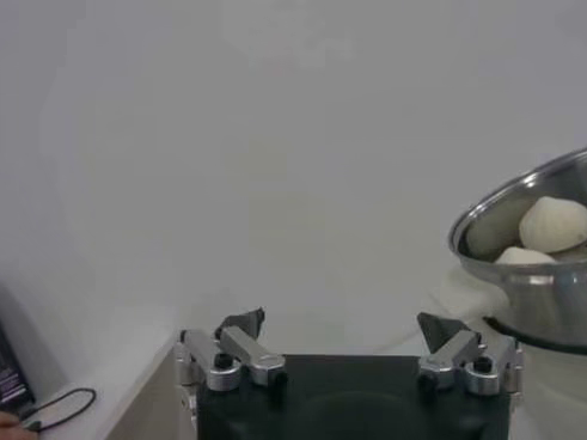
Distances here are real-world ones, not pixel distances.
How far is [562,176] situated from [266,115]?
43.3cm

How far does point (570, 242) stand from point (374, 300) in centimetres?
34.6

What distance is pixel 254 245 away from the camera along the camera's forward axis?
0.679 metres

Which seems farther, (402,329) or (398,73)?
(402,329)

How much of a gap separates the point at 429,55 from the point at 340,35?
14.8cm

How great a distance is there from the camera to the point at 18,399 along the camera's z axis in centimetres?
68.9

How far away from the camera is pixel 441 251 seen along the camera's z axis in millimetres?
667

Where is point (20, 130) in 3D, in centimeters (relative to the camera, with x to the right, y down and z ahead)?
(-43.8, -14.4, 67.1)

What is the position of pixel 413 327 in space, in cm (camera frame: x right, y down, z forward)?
(21.6, 19.2, 69.0)

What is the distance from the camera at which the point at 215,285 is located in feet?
2.273

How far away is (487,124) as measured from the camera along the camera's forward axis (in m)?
0.627

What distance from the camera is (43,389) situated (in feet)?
2.385

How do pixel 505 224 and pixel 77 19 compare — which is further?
pixel 77 19

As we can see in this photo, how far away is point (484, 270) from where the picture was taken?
31.7cm

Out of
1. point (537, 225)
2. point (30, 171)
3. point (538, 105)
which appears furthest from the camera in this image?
point (30, 171)

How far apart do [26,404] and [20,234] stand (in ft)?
0.923

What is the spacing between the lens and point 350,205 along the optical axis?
661 millimetres

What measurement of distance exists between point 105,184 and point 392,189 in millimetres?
478

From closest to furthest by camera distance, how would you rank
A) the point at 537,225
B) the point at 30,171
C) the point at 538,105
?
the point at 537,225, the point at 538,105, the point at 30,171

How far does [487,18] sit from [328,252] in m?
0.458

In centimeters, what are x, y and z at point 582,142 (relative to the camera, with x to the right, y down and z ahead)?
(48.7, -13.0, 61.8)

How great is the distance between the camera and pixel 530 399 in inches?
14.20

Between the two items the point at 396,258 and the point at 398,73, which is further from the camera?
the point at 396,258
